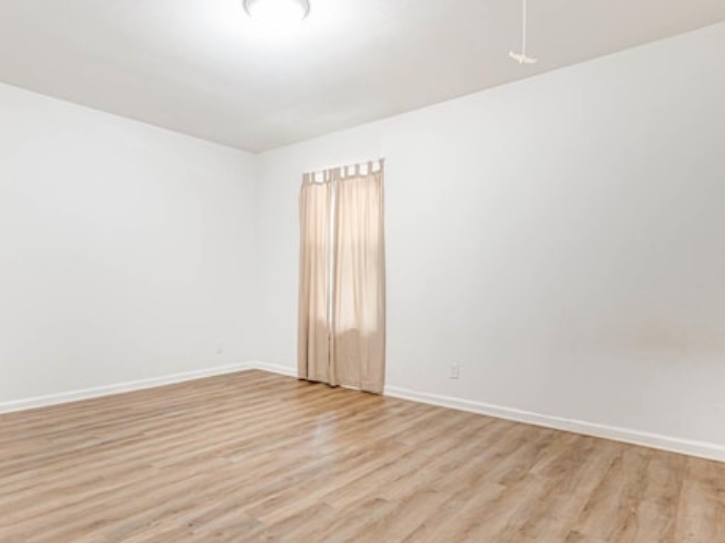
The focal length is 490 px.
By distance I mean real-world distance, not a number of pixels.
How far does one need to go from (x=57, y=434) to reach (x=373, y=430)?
2.22m

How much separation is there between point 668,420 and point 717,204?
138 cm

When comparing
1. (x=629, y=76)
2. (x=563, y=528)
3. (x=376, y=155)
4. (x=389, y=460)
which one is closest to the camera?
(x=563, y=528)

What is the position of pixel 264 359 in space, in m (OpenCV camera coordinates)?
(-1.18, 1.05, 5.69)

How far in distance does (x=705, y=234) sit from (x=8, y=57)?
4778 mm

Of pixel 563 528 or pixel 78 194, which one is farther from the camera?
pixel 78 194

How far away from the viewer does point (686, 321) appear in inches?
130

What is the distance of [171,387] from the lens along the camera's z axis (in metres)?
4.64

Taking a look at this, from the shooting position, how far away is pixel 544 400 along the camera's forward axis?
12.4 feet

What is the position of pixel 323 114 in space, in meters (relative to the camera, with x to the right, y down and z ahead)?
(-0.39, -1.47, 4.58)

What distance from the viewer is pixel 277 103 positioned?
426cm

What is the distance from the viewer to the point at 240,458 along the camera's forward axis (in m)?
2.87

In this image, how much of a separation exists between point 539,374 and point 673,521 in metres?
1.48

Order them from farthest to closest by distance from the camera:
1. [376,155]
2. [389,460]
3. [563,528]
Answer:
[376,155] → [389,460] → [563,528]

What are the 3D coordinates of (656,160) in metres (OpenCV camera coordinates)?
(1.89, -0.72, 3.41)

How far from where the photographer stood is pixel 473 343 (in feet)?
13.6

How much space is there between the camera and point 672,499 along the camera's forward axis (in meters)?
2.60

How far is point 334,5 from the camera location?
9.26ft

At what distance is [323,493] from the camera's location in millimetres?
2466

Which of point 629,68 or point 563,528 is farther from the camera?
point 629,68

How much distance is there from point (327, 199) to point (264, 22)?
91.8 inches

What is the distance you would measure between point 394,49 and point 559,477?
286 centimetres

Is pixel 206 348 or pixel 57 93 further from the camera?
pixel 206 348
